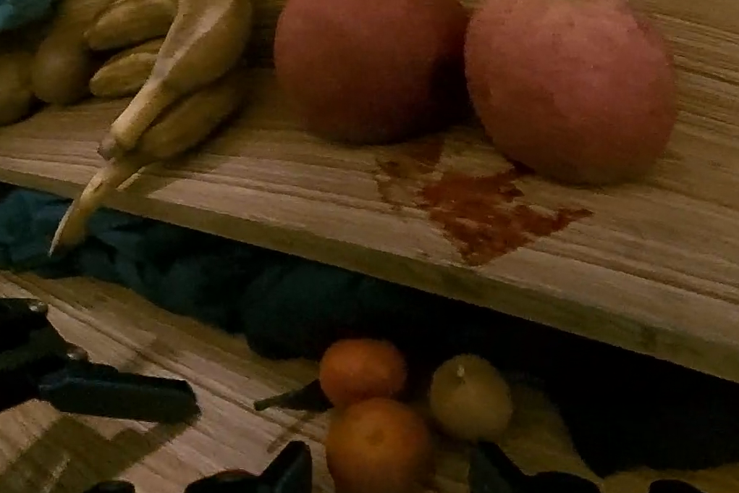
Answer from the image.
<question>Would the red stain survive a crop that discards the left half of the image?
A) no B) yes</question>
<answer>B</answer>
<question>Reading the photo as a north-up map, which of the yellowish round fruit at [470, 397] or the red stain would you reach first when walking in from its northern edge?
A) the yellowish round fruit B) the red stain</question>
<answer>B</answer>
